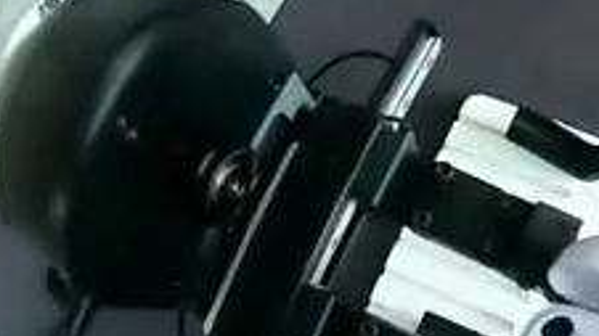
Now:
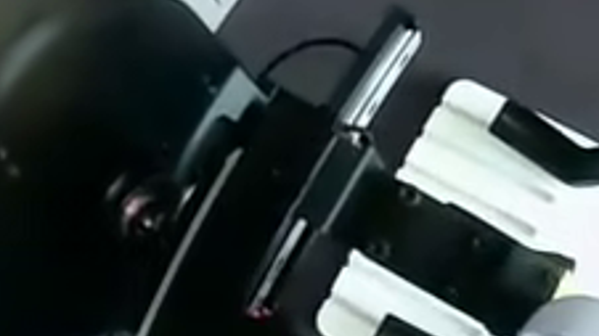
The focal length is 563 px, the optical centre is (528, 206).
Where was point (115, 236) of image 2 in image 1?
[205, 203]
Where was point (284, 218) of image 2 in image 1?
[339, 197]
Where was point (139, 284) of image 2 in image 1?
[214, 257]
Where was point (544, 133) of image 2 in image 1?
[556, 133]
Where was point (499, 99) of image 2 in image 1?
[511, 108]
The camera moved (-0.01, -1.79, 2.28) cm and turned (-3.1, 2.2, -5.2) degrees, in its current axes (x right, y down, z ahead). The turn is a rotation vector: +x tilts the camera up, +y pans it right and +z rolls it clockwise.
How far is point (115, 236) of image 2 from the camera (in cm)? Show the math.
In image 1: (205, 203)
Lens distortion: too large to triangulate
Depth by eye ≈ 7.6 cm
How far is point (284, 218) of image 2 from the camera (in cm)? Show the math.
In image 1: (339, 197)
Lens distortion: too large to triangulate
Depth by eye ≈ 11.2 cm
